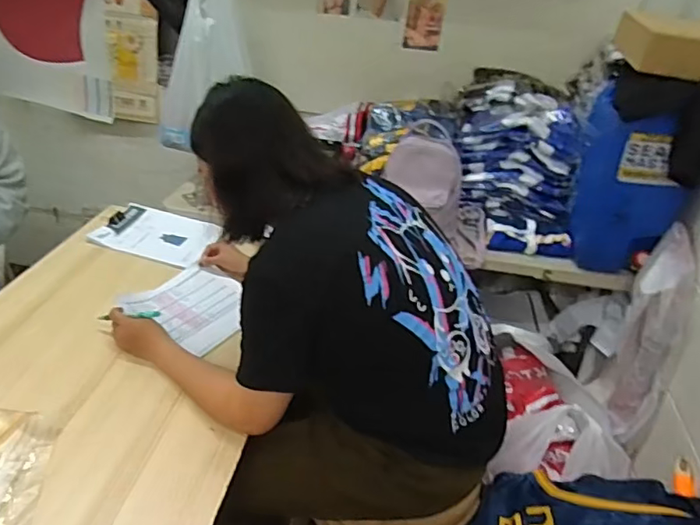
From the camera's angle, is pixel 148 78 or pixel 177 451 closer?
pixel 177 451

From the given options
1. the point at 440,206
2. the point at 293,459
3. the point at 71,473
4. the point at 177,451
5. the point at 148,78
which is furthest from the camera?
the point at 148,78

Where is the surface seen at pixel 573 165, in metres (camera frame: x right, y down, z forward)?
(0.523, -0.225, 1.371)

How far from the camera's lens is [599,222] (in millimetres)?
1286

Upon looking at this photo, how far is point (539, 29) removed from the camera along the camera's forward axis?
157.0 cm

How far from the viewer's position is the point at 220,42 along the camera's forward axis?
4.537ft

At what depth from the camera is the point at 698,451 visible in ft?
3.378

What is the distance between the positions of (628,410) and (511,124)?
704mm

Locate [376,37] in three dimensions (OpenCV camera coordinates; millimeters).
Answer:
(71, -661, 1674)

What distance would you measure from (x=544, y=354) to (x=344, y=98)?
38.44 inches

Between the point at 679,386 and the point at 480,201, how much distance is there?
602 mm

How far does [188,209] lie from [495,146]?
80.8cm

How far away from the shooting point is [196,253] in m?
1.279

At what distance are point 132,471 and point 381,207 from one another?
553 millimetres

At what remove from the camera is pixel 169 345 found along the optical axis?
0.917 metres

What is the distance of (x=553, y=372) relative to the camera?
1398mm

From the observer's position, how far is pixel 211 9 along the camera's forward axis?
4.430ft

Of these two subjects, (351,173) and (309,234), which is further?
(351,173)

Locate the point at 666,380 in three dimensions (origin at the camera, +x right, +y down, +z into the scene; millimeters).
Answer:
(644, 247, 1169)

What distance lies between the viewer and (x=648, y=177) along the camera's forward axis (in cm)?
118.8

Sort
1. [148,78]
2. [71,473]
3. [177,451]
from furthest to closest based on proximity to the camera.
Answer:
[148,78] > [177,451] > [71,473]

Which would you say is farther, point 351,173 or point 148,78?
point 148,78

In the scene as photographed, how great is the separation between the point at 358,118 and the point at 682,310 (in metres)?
0.989
